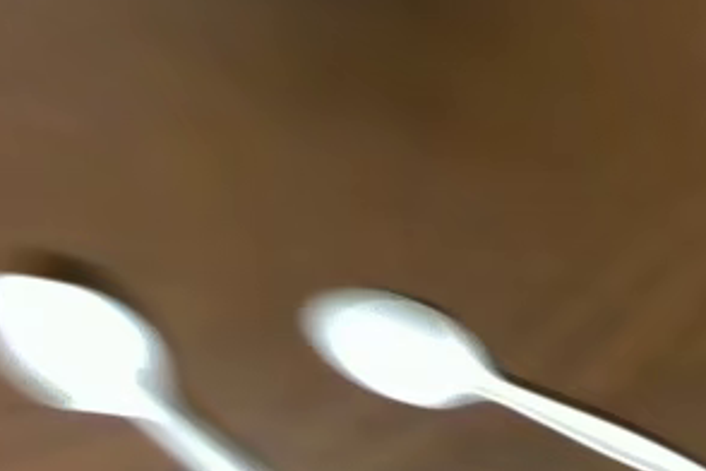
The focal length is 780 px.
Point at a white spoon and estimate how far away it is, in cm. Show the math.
Position in the image: (387, 340)
Edges: (304, 312), (675, 452)
Span in pixels = √((675 - 304)² + (452 - 312)²) = 397 px
Real span ≈ 15.4 cm
Distance = focal length · real span / span in pixels = 780 · 15.4 / 397 = 30.3 cm
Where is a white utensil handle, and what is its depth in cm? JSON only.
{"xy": [226, 469], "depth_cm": 28.9}
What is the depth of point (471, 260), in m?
0.306
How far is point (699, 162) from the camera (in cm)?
31.8
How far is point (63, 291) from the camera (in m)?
0.291
